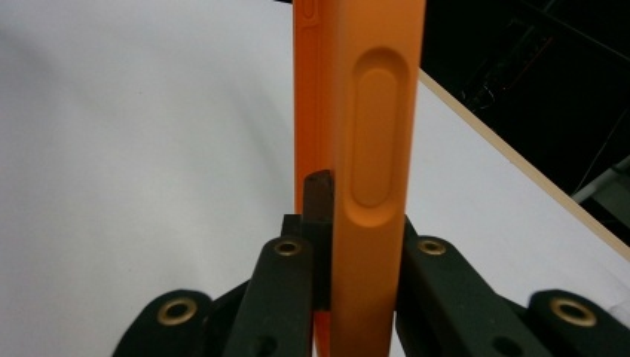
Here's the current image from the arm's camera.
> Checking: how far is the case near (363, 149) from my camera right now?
About 56 mm from the camera.
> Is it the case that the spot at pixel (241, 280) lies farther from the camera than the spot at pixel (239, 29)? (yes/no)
no
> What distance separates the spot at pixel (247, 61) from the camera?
Around 352 mm.
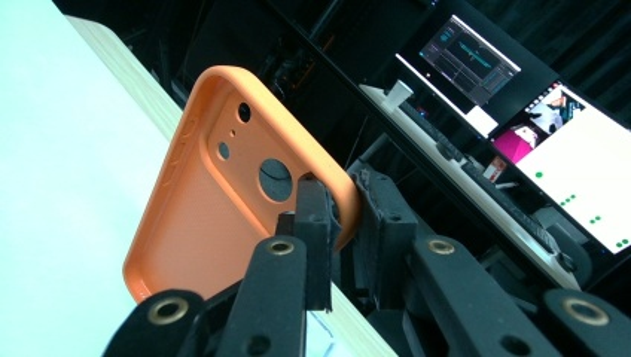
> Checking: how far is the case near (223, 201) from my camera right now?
About 128 mm from the camera.
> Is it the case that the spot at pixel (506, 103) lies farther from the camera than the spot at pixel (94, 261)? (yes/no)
yes
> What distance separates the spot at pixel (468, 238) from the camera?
Around 1742 mm.
